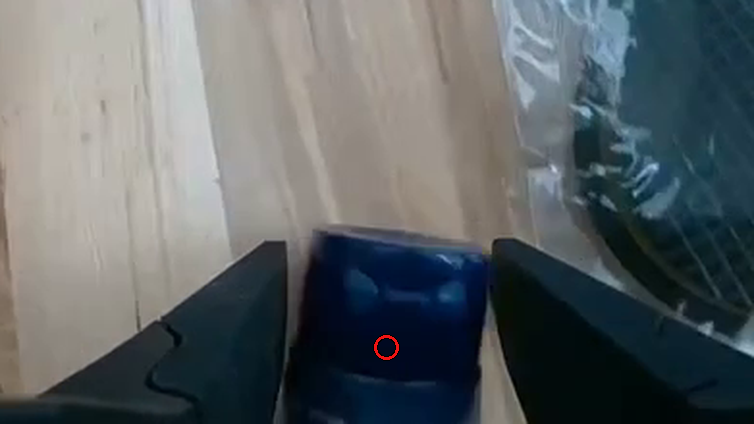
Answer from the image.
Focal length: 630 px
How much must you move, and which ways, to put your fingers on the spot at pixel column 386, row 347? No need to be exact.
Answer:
0 centimetres to the left, then 0 centimetres down, then 2 centimetres back
